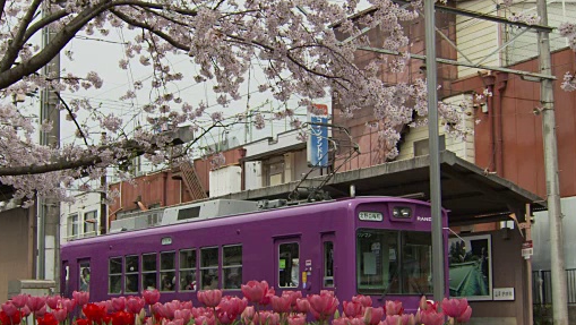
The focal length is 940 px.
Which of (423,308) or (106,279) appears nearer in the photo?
(423,308)

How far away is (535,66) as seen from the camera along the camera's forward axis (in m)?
25.6

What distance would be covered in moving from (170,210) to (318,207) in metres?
5.22

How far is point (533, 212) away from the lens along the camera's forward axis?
23.8 m

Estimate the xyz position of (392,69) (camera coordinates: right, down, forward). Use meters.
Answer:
(1.77, -1.58, 16.04)

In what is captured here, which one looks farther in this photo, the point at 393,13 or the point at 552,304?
the point at 552,304

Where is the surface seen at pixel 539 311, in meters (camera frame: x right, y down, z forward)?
(6.38, 3.80, 23.93)

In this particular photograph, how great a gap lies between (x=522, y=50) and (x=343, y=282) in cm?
1502

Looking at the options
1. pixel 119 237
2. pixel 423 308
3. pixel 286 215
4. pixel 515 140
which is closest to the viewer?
pixel 423 308

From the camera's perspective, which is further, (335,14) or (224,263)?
(224,263)

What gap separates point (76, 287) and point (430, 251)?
10489 mm

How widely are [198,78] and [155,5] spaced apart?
7.22 ft

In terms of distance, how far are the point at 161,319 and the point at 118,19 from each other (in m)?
9.85

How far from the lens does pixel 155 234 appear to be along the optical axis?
2020cm

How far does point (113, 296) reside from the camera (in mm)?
21382

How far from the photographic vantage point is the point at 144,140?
51.6 ft

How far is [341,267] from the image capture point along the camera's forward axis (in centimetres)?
1574

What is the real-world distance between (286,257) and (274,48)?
4.70 metres

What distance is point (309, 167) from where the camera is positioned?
31.7m

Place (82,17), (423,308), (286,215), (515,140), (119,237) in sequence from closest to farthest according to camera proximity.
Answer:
(423,308) → (82,17) → (286,215) → (119,237) → (515,140)

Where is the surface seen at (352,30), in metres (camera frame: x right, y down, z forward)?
(0.99, -2.03, 14.46)

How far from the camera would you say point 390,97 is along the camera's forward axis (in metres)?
15.0

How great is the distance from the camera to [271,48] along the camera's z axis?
13494 millimetres
